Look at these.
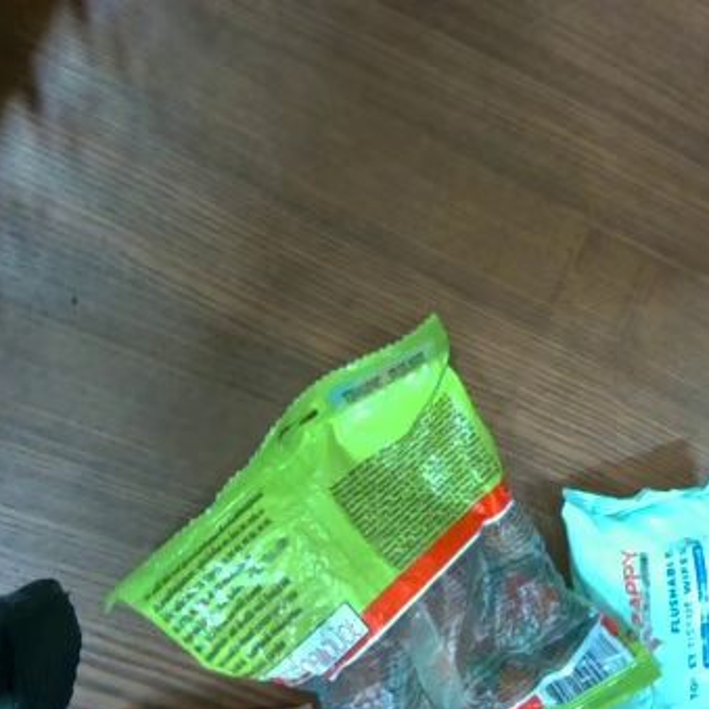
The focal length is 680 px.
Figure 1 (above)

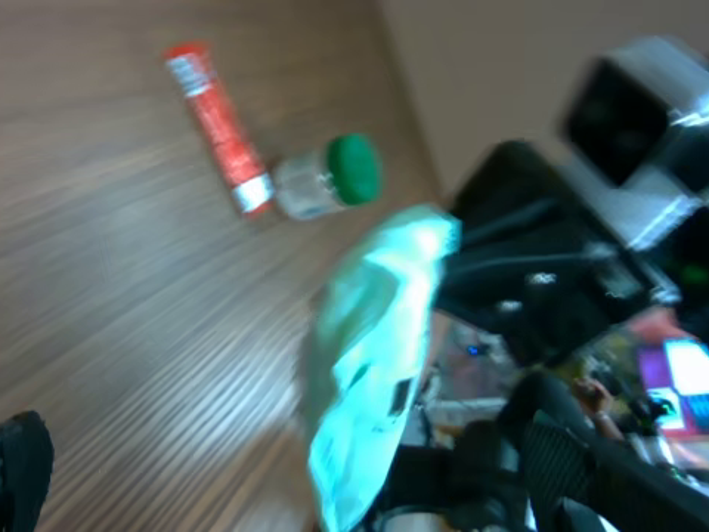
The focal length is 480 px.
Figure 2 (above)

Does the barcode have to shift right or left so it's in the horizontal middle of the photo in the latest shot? Right.
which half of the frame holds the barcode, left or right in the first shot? Right.
